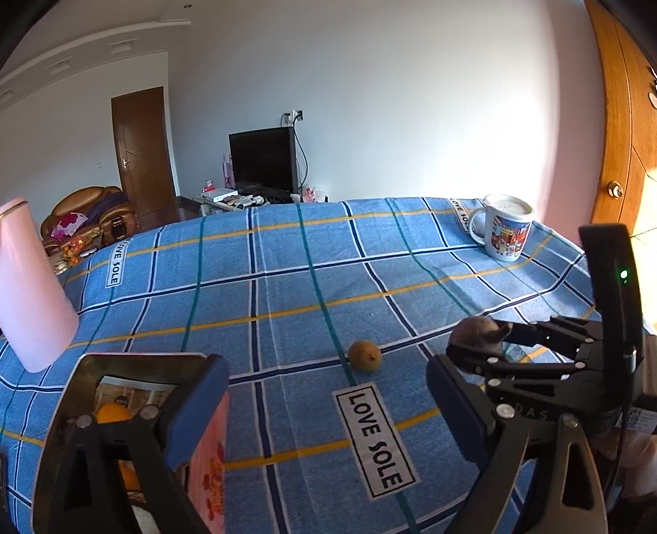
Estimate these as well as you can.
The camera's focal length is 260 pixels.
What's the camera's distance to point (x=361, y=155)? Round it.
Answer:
53 inches
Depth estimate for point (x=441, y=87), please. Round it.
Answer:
35 inches
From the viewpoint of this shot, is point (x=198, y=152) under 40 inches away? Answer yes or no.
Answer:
no
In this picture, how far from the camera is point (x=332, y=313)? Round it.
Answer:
11 inches
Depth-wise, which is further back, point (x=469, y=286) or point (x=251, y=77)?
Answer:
point (x=251, y=77)
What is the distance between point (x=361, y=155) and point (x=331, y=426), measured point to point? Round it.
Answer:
55 inches
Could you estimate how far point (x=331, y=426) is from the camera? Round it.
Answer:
6 inches
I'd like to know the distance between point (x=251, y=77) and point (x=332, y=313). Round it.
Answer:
85 inches
